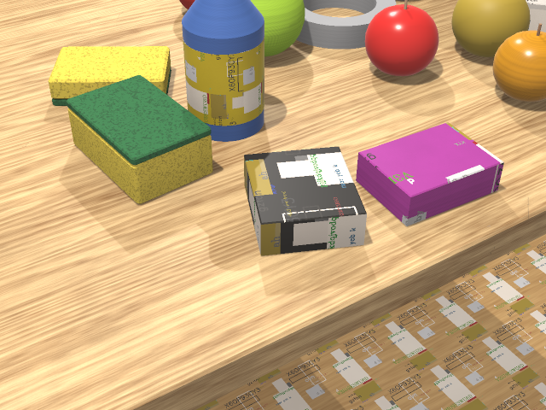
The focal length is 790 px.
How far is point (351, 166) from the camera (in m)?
0.605
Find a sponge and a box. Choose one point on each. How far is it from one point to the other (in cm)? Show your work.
Sponge: pixel (141, 137), depth: about 56.0 cm
Box: pixel (303, 201), depth: about 52.4 cm
Gap across the image: about 12.3 cm
Depth gap = 56.0 - 52.4 = 3.6 cm
Distance = sqrt(gap across the image^2 + depth gap^2) = sqrt(12.3^2 + 3.6^2) = 12.8 cm
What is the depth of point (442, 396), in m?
1.602
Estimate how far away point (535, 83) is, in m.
0.649
